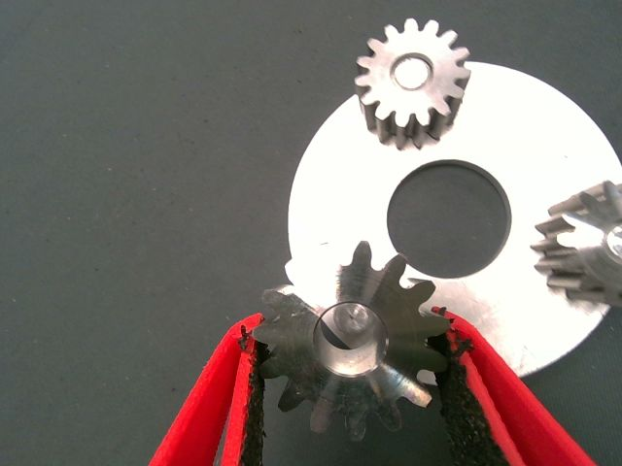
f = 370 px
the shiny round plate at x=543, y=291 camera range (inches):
5.9
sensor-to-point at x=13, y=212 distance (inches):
8.2
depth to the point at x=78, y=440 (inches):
7.3
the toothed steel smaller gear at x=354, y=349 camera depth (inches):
3.4
